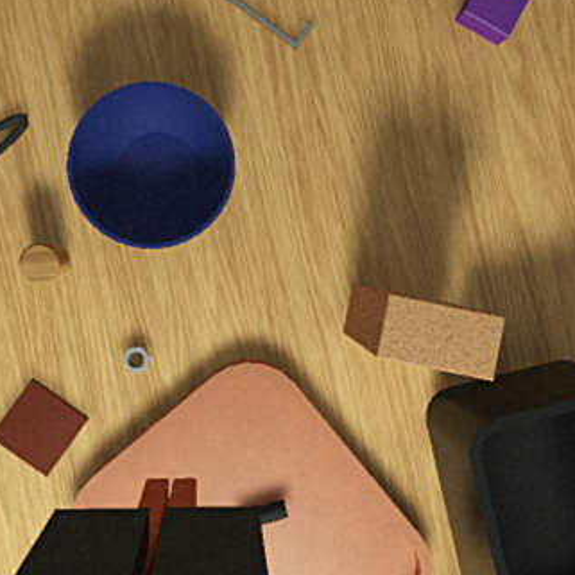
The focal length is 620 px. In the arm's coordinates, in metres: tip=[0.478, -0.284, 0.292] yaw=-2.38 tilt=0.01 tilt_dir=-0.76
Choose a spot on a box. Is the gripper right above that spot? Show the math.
Box: pixel (423, 330)
Going straight down, the gripper lands at: (205, 329)
Offset right in the picture ≈ 0.118 m
Offset up in the picture ≈ 0.012 m
Picture right, in the arm's axes = (cos(yaw), sin(yaw)) = (cos(-2.38), sin(-2.38)) = (-0.724, -0.690)
Picture up, in the arm's axes = (-sin(yaw), cos(yaw)) = (0.690, -0.724)
Move = offset right * picture right + offset up * picture up = 0.118 * (-0.724, -0.690) + 0.012 * (0.690, -0.724) = (-0.077, -0.090) m
New position = tip + move = (0.478, -0.284) + (-0.077, -0.090) = (0.401, -0.374) m
Length of the move = sqrt((-0.077)^2 + (-0.090)^2) = 0.118 m
Lined up (within 0.02 m)? 0.118 >= 0.02, so no
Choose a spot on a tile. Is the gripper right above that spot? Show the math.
Tile: pixel (40, 427)
Going straight down, the gripper lands at: (205, 329)
Offset right in the picture ≈ -0.110 m
Offset up in the picture ≈ -0.063 m
Picture right, in the arm's axes = (cos(yaw), sin(yaw)) = (cos(-2.38), sin(-2.38)) = (-0.724, -0.690)
Picture up, in the arm's axes = (-sin(yaw), cos(yaw)) = (0.690, -0.724)
Move = offset right * picture right + offset up * picture up = -0.110 * (-0.724, -0.690) + (-0.063) * (0.690, -0.724) = (0.036, 0.122) m
New position = tip + move = (0.478, -0.284) + (0.036, 0.122) = (0.514, -0.162) m
Length of the move = sqrt(0.036^2 + 0.122^2) = 0.127 m
Lined up (within 0.02 m)? 0.127 >= 0.02, so no
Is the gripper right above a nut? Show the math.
Nut: pixel (137, 368)
Going straight down, the gripper lands at: (205, 329)
Offset right in the picture ≈ -0.046 m
Offset up in the picture ≈ -0.024 m
Picture right, in the arm's axes = (cos(yaw), sin(yaw)) = (cos(-2.38), sin(-2.38)) = (-0.724, -0.690)
Picture up, in the arm's axes = (-sin(yaw), cos(yaw)) = (0.690, -0.724)
Move = offset right * picture right + offset up * picture up = -0.046 * (-0.724, -0.690) + (-0.024) * (0.690, -0.724) = (0.017, 0.049) m
New position = tip + move = (0.478, -0.284) + (0.017, 0.049) = (0.495, -0.235) m
Length of the move = sqrt(0.017^2 + 0.049^2) = 0.052 m
Lined up (within 0.02 m)? 0.052 >= 0.02, so no
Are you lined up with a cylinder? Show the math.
Cylinder: pixel (45, 262)
Going straight down, the gripper lands at: (205, 329)
Offset right in the picture ≈ -0.099 m
Offset up in the picture ≈ 0.047 m
Picture right, in the arm's axes = (cos(yaw), sin(yaw)) = (cos(-2.38), sin(-2.38)) = (-0.724, -0.690)
Picture up, in the arm's axes = (-sin(yaw), cos(yaw)) = (0.690, -0.724)
Move = offset right * picture right + offset up * picture up = -0.099 * (-0.724, -0.690) + 0.047 * (0.690, -0.724) = (0.104, 0.034) m
New position = tip + move = (0.478, -0.284) + (0.104, 0.034) = (0.582, -0.250) m
Length of the move = sqrt(0.104^2 + 0.034^2) = 0.109 m
Lined up (within 0.02 m)? 0.109 >= 0.02, so no
